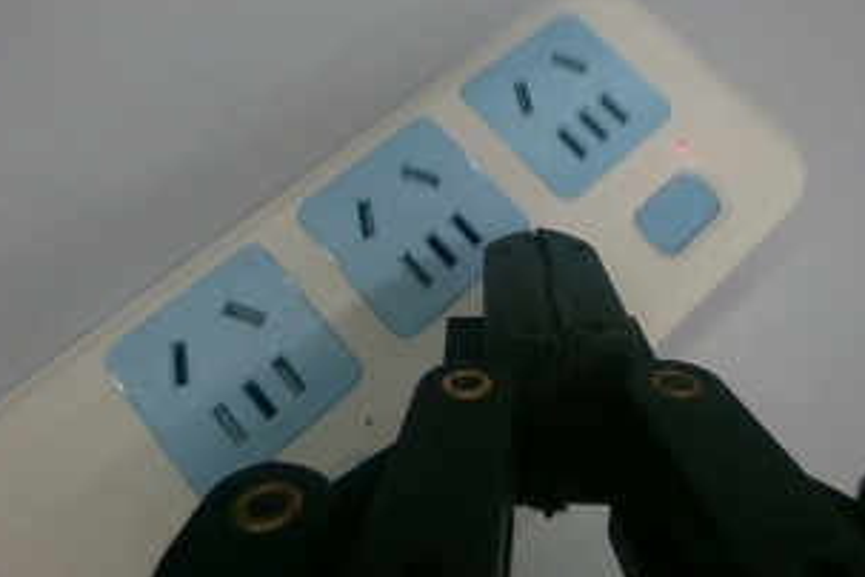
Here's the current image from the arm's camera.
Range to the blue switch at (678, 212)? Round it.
Approximately 12cm.

